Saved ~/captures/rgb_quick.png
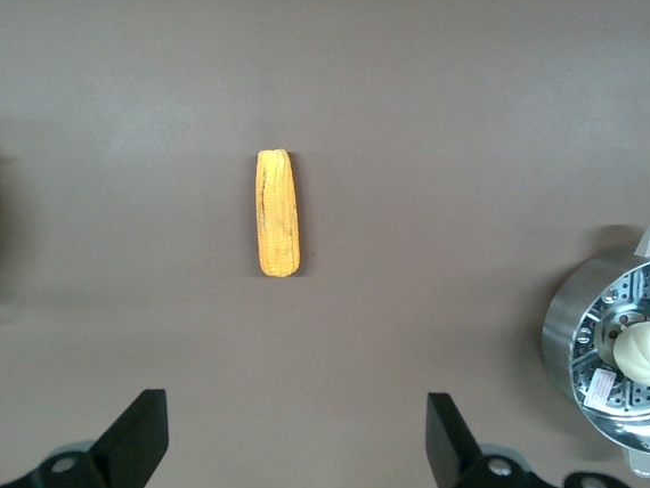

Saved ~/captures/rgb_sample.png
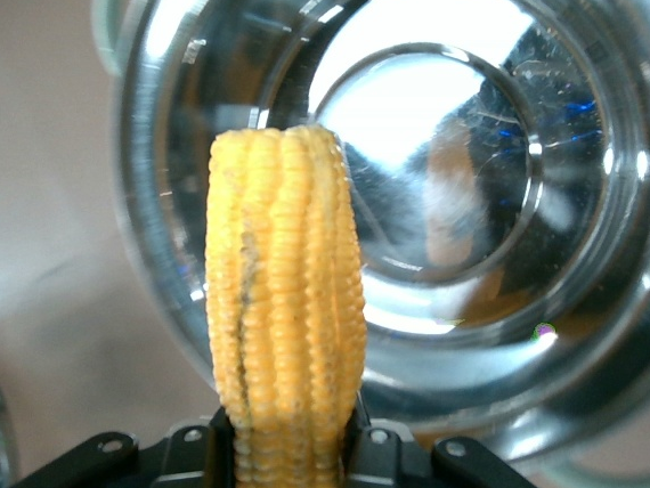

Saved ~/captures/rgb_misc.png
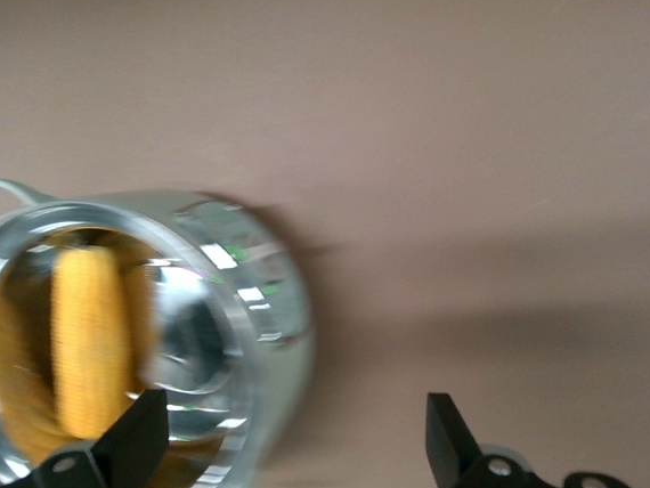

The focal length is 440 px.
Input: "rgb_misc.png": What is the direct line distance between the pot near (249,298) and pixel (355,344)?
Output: ~13.2 cm
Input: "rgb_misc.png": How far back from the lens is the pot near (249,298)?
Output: ~29.4 cm
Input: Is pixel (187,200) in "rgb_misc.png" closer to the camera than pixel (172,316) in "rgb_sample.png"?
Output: no
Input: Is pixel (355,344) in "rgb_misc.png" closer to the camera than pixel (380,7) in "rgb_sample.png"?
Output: no
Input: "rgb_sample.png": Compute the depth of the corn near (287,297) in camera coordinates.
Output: ~11.3 cm
